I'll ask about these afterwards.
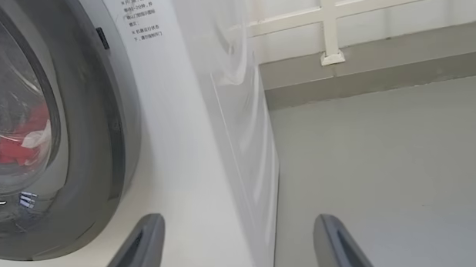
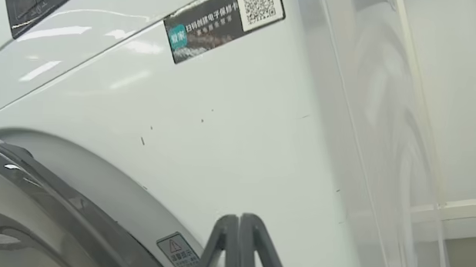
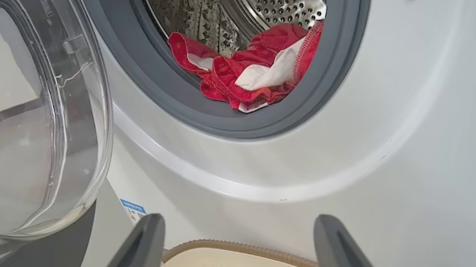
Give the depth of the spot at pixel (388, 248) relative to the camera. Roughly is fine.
The spot at pixel (388, 248) has a depth from the camera of 0.36m.

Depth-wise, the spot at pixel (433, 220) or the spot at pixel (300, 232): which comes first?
Comparing the spot at pixel (433, 220) with the spot at pixel (300, 232), the nearer to the camera is the spot at pixel (433, 220).

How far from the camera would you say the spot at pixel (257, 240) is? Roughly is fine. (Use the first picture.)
From the look of it, the spot at pixel (257, 240) is 0.51m from the camera.

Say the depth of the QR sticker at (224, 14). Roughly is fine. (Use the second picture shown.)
The QR sticker at (224, 14) sits 0.17m from the camera.

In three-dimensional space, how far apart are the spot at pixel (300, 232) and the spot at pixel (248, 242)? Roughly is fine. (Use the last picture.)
The Euclidean distance from the spot at pixel (300, 232) to the spot at pixel (248, 242) measures 0.10m.

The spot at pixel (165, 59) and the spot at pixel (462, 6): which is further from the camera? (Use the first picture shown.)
Between the spot at pixel (165, 59) and the spot at pixel (462, 6), the more distant from the lens is the spot at pixel (462, 6).

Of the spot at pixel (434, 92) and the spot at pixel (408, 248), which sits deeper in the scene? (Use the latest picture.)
Seen from the camera, of the spot at pixel (434, 92) and the spot at pixel (408, 248) the further one is the spot at pixel (408, 248).

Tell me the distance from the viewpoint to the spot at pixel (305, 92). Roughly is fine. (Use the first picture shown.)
The distance from the camera to the spot at pixel (305, 92) is 1.04m.

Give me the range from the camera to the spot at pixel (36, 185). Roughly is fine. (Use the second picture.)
Seen from the camera, the spot at pixel (36, 185) lies at a depth of 0.20m.

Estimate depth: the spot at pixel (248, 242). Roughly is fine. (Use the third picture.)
The scene depth at the spot at pixel (248, 242) is 0.49m.

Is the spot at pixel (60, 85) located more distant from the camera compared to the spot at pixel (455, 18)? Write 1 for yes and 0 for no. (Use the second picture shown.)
0

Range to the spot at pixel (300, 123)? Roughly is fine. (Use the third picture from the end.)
The distance between the camera and the spot at pixel (300, 123) comes out to 1.02m.

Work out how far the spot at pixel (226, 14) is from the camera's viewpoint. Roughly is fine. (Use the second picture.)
Relative to the camera, the spot at pixel (226, 14) sits at a depth of 0.17m.

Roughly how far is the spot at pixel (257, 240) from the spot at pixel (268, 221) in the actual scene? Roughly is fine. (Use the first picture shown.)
The straight-line distance between the spot at pixel (257, 240) and the spot at pixel (268, 221) is 0.10m.

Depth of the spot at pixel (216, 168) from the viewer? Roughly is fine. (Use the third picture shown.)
The scene depth at the spot at pixel (216, 168) is 0.47m.

